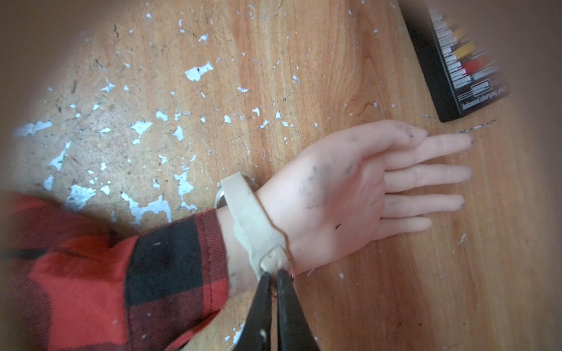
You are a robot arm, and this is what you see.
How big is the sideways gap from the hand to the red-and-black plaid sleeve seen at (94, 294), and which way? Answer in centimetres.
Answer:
7.9cm left
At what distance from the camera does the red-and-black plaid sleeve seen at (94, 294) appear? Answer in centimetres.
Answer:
8.6cm
